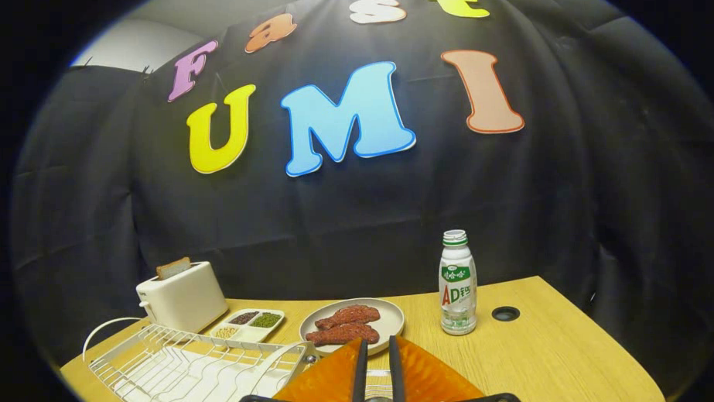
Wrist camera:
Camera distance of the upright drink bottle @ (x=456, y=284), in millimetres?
332 mm
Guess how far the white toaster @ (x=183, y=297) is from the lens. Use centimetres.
43.3 cm
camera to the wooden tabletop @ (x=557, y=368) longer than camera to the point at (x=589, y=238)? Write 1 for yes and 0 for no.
0
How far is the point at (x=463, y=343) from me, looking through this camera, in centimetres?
30.6 cm
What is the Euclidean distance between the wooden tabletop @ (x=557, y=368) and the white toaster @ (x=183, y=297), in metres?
0.705 m
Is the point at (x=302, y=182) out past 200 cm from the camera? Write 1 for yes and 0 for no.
0
